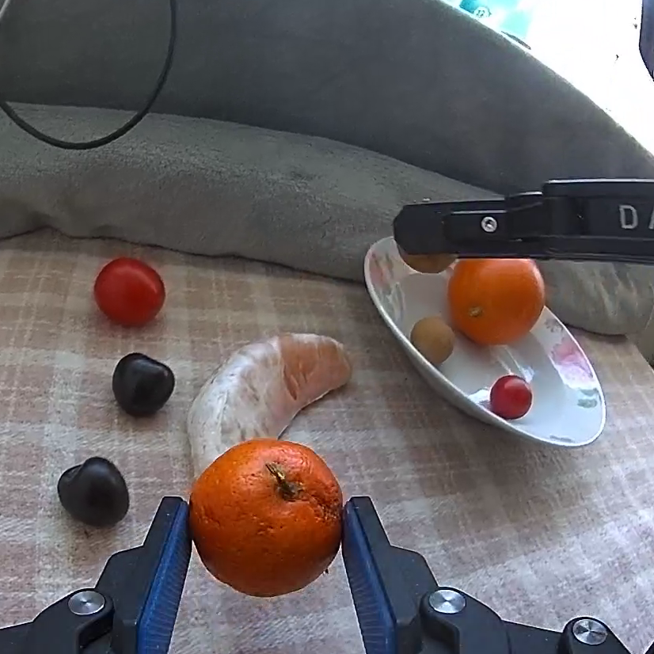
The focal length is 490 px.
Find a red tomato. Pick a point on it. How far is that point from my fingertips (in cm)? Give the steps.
Where the fingertips would meet: pixel (266, 511), depth ≈ 13.1 cm
Red tomato: pixel (128, 288), depth ≈ 20.7 cm
Ahead = object depth - fingertip depth = 20.7 - 13.1 = 7.6 cm
Right of the fingertips ≈ -6.1 cm
Down from the fingertips ≈ -7.7 cm
Distance = sqrt(ahead^2 + right^2 + down^2) = sqrt(7.6^2 + (-6.1)^2 + (-7.7)^2) = 12.4 cm
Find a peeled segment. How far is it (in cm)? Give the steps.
Position in the image: (274, 378)
Edges: (228, 358), (284, 430)
Size in the image = sqrt((284 - 228)^2 + (430 - 358)^2) = 91 px
Actual size ≈ 3.8 cm
Distance from the camera = focal length * actual size / size in the image = 490 * 3.8 / 91 = 20.5 cm
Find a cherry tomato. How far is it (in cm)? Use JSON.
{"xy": [511, 396], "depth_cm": 24.3}
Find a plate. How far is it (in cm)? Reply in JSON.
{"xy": [568, 403], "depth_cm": 26.3}
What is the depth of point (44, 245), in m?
0.241
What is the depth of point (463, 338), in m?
0.294
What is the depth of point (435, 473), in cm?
21.7
